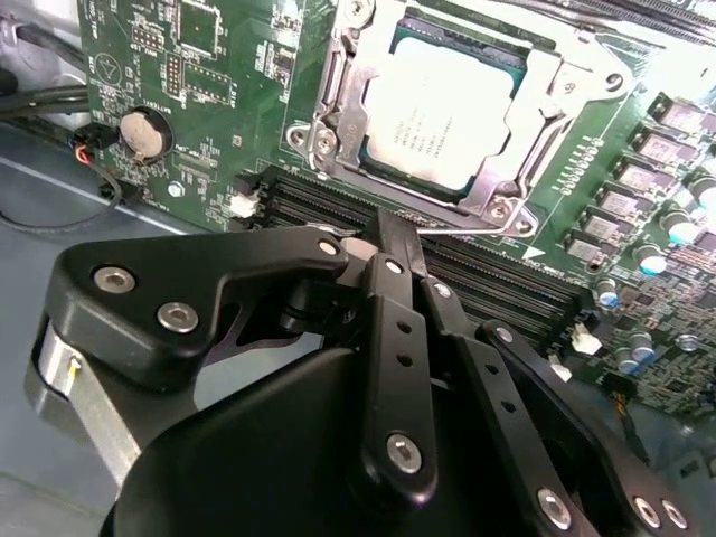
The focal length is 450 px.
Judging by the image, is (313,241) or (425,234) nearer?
(313,241)

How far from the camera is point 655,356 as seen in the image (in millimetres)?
189

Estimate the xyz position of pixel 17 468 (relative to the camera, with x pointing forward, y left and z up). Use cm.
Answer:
(12.3, 9.5, -5.7)

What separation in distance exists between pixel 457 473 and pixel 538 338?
5.33 inches

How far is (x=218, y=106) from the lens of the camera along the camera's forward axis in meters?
0.178

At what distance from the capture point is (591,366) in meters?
0.201

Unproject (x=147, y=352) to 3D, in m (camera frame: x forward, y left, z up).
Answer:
(0.068, 0.032, -0.014)

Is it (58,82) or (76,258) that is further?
(58,82)

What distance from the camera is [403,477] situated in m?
0.061

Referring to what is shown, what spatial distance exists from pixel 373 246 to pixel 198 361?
75 mm

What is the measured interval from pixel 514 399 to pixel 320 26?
0.433 feet

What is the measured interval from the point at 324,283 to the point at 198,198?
0.401 feet

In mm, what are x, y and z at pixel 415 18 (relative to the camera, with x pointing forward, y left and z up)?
(136, -18, 76)

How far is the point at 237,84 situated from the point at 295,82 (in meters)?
0.025

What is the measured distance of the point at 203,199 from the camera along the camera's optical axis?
20.7cm

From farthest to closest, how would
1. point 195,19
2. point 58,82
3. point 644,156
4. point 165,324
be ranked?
1. point 58,82
2. point 195,19
3. point 644,156
4. point 165,324

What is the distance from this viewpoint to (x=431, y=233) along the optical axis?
0.594 feet

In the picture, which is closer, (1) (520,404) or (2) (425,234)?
(1) (520,404)

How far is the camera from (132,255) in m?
0.081

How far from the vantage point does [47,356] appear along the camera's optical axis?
76mm

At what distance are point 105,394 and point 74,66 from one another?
20.0cm

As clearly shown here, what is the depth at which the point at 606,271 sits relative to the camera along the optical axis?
172mm

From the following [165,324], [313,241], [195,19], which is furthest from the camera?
[195,19]
